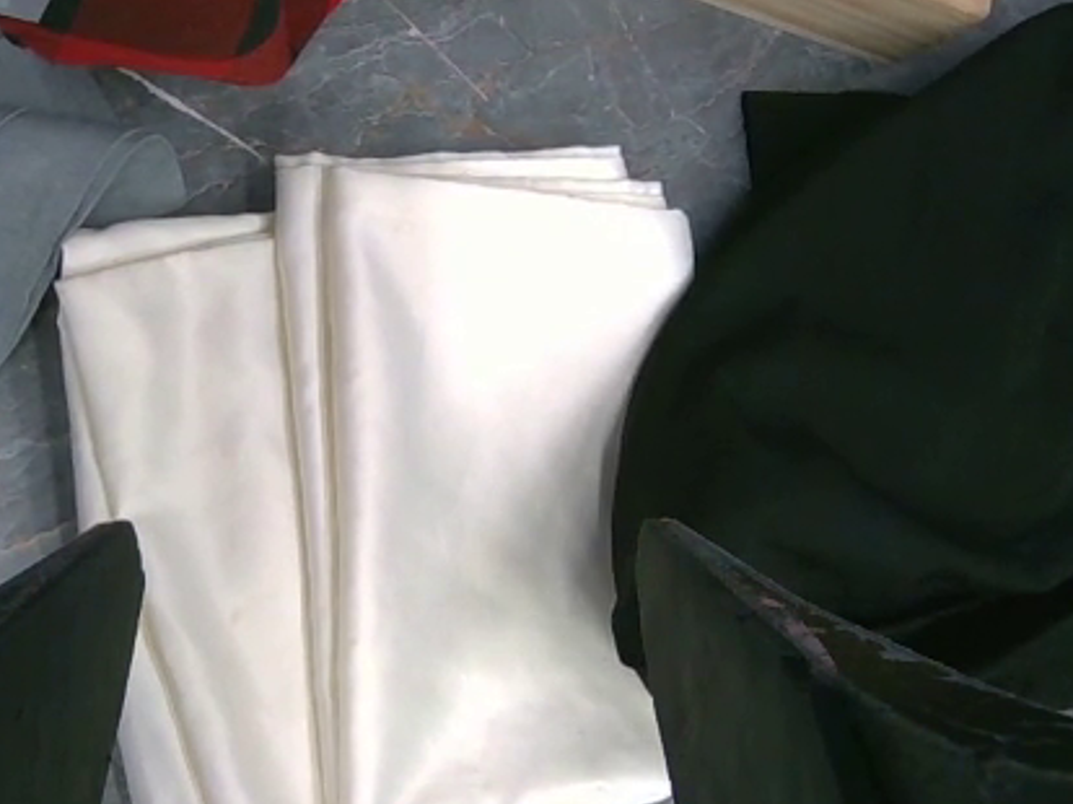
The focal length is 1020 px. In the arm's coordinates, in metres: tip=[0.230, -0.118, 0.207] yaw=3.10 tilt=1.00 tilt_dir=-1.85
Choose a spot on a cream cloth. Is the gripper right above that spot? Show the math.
Cream cloth: at (346, 413)
Going straight down, the gripper lands at: (200, 510)
Error right in the picture: about 0.046 m
Error up in the picture: about 0.030 m
Picture right, in the arm's axes = (cos(yaw), sin(yaw)) = (cos(3.10), sin(3.10)) = (-0.999, 0.042)
Picture up, in the arm's axes = (-sin(yaw), cos(yaw)) = (-0.042, -0.999)
Move = error right * picture right + error up * picture up = 0.046 * (-0.999, 0.042) + 0.030 * (-0.042, -0.999) = (-0.047, -0.028) m
Goal = tip + move = (0.230, -0.118) + (-0.047, -0.028) = (0.183, -0.146) m
Length of the move = sqrt((-0.047)^2 + (-0.028)^2) = 0.055 m
Lined up (within 0.02 m)? 0.055 >= 0.02, so no
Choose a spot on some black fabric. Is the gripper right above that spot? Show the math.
Black fabric: at (921, 392)
Going straight down, the gripper lands at: (200, 510)
Error right in the picture: about 0.257 m
Error up in the picture: about 0.039 m
Picture right, in the arm's axes = (cos(yaw), sin(yaw)) = (cos(3.10), sin(3.10)) = (-0.999, 0.042)
Picture up, in the arm's axes = (-sin(yaw), cos(yaw)) = (-0.042, -0.999)
Move = error right * picture right + error up * picture up = 0.257 * (-0.999, 0.042) + 0.039 * (-0.042, -0.999) = (-0.258, -0.028) m
Goal = tip + move = (0.230, -0.118) + (-0.258, -0.028) = (-0.028, -0.146) m
Length of the move = sqrt((-0.258)^2 + (-0.028)^2) = 0.260 m
Lined up (within 0.02 m)? 0.260 >= 0.02, so no
